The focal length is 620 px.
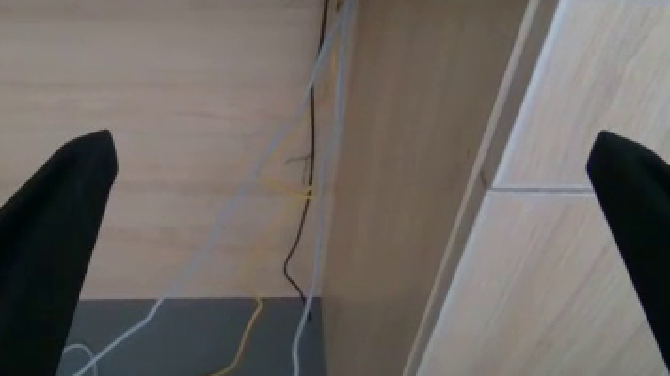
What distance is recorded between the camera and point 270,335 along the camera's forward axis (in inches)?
46.77

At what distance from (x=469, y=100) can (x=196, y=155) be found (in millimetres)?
655

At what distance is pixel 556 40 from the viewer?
0.317 meters

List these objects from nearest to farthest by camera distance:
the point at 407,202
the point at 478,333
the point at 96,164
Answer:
the point at 96,164 < the point at 478,333 < the point at 407,202

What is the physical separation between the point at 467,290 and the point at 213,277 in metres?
0.813

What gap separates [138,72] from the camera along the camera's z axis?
0.876 m

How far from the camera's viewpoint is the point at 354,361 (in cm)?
83.7

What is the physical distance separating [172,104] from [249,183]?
192mm

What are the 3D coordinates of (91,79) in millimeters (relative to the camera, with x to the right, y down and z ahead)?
(-353, -156, 878)

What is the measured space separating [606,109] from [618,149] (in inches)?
9.56

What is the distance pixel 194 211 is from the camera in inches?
42.09

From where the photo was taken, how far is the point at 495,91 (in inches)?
14.35

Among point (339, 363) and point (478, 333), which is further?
point (339, 363)

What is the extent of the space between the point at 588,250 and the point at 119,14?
25.93 inches

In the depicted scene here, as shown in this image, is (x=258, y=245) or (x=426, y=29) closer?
(x=426, y=29)

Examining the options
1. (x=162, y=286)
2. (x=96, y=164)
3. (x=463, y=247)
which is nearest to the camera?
(x=96, y=164)

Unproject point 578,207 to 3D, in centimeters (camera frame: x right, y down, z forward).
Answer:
(15.5, 1.2, 40.5)

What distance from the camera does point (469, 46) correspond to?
1.341 ft

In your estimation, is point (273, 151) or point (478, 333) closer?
point (478, 333)

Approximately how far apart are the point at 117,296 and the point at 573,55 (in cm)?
109.3

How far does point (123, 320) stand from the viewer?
3.911 ft

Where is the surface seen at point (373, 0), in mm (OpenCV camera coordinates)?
(43, -218, 722)

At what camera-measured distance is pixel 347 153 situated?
0.900 m
